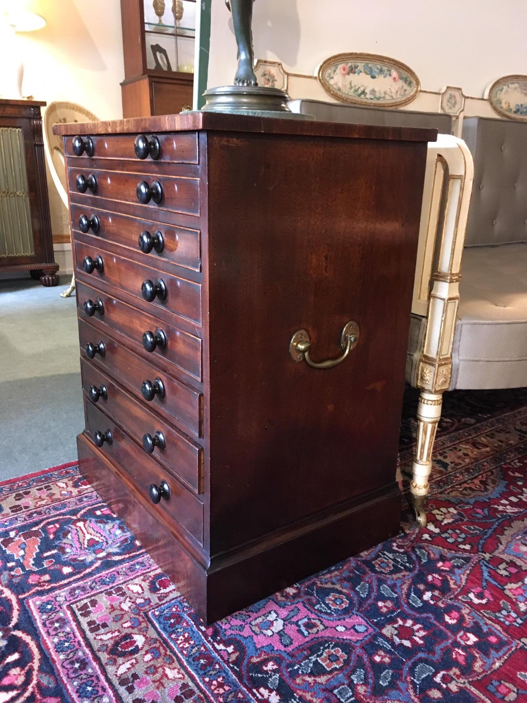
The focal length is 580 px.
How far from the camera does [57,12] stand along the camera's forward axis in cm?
347

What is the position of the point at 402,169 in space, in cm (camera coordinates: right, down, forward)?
(25, -32, 102)

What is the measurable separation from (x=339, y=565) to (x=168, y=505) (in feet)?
1.22

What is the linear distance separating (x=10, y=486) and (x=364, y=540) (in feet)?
2.84

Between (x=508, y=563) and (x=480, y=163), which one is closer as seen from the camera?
(x=508, y=563)

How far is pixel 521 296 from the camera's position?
1.42 meters

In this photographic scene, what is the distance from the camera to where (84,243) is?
1.29 meters

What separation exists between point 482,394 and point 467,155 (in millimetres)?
1165

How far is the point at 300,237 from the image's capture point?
3.05 ft

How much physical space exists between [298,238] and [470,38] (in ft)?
6.33

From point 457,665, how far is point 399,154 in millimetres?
856

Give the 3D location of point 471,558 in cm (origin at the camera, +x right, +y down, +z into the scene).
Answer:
(43, 43, 119)

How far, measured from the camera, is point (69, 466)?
5.07 feet

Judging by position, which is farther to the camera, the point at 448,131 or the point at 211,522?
the point at 448,131

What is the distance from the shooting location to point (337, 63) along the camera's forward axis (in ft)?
6.64

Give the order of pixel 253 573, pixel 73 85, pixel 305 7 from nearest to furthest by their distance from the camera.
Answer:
pixel 253 573 < pixel 305 7 < pixel 73 85

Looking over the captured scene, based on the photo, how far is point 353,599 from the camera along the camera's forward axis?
1.07 meters

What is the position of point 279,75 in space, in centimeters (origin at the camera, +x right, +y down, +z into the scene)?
(5, -91, 191)

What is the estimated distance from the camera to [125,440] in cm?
125

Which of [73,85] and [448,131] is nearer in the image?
[448,131]

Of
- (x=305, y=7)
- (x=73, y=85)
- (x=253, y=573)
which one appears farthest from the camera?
(x=73, y=85)

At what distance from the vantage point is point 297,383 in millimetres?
1004

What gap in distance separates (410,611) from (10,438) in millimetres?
1213
